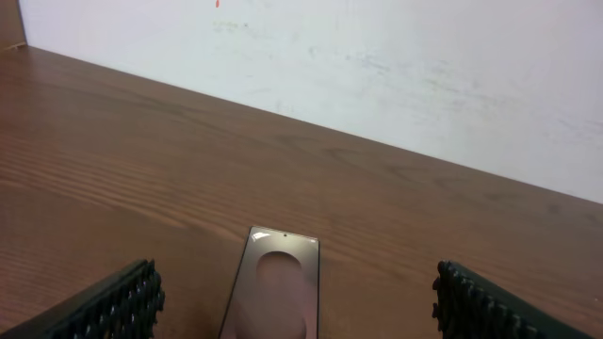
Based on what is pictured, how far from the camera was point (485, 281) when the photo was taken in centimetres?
8.0

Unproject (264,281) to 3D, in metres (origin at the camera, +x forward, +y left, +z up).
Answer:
(0.280, 0.037, -0.102)

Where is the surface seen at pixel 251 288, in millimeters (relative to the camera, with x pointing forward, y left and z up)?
(271, 47, -105)

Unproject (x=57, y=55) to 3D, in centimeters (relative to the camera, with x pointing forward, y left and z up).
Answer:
(57.0, 46.6, 21.7)

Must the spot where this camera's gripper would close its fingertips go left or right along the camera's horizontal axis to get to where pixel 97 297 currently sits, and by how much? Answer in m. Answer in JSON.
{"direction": "left", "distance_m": 0.048}

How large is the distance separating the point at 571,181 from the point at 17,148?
3.126 ft

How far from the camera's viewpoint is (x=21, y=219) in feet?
0.882

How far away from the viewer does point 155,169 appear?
1.231 ft

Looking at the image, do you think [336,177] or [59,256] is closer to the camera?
[59,256]

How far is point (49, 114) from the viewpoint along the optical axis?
1.345 ft

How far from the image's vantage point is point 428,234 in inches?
16.29

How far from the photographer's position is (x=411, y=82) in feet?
1.868

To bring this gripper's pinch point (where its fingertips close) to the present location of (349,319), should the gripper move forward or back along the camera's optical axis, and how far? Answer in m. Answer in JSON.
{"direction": "forward", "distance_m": 0.179}

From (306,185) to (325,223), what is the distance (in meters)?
0.077

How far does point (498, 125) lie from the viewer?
60.1 cm

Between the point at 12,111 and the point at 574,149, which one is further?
the point at 574,149

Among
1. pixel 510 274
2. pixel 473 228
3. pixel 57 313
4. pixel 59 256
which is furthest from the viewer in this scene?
pixel 473 228

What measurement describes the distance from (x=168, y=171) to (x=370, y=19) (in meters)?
0.411

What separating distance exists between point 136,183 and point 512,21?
62.7cm

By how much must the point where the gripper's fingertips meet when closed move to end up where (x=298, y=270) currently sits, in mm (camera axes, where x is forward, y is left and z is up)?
(201, 5, -64)

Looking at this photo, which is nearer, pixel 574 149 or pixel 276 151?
pixel 276 151

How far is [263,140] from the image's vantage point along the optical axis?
507 millimetres

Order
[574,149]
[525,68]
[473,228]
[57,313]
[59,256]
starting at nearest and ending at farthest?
[57,313] < [59,256] < [473,228] < [525,68] < [574,149]

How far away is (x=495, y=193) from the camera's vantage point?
0.577 meters

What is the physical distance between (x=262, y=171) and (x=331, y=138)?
19.6cm

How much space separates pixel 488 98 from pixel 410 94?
0.148 metres

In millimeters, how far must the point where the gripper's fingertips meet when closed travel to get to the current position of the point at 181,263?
218
